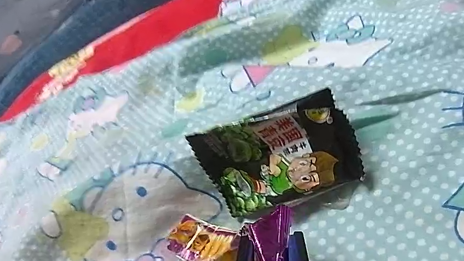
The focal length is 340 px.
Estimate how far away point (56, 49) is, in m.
1.443
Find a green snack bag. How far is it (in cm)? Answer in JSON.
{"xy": [294, 152], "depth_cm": 15.8}
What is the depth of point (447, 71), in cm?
16.5
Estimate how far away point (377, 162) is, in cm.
15.9
